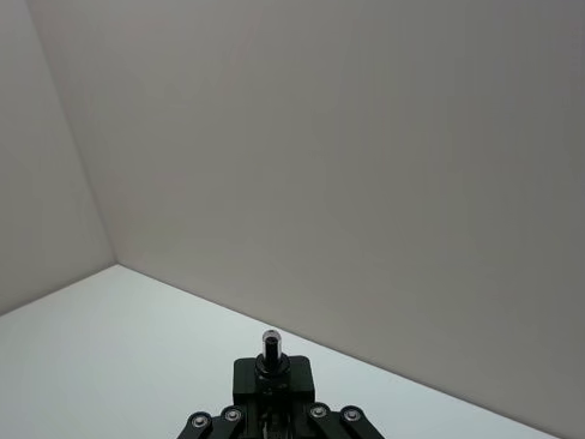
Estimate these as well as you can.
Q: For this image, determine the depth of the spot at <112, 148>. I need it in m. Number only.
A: 0.745
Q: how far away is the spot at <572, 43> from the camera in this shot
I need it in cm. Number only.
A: 27.3
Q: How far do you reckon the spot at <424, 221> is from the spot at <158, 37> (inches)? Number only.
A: 14.5
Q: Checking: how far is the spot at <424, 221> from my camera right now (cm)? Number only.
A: 38.7
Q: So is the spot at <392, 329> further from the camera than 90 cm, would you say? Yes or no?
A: No.
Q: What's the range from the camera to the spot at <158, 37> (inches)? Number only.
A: 21.2
